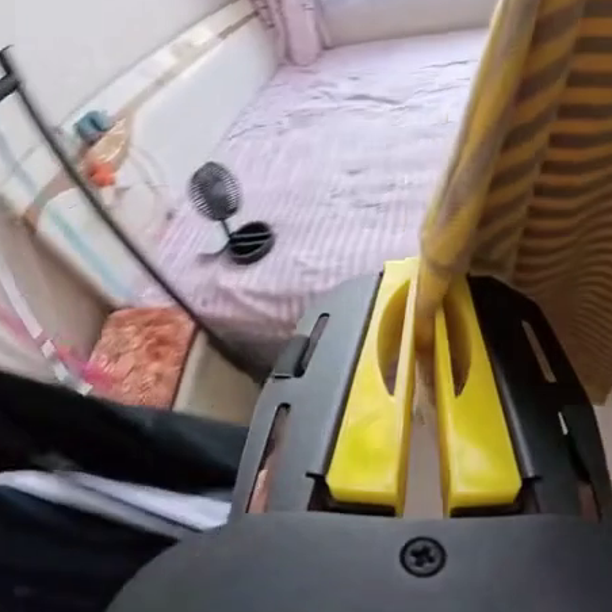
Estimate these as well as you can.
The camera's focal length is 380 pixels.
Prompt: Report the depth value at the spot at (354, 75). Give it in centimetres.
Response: roughly 163.0 cm

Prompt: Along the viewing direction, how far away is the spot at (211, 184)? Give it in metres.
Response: roughly 0.907 m

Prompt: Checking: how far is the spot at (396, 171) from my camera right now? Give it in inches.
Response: roughly 40.4 in

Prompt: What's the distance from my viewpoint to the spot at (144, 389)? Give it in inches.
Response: roughly 33.1 in

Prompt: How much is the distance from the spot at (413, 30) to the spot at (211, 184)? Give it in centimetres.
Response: roughly 177.0 cm

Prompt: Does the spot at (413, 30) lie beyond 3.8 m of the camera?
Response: no

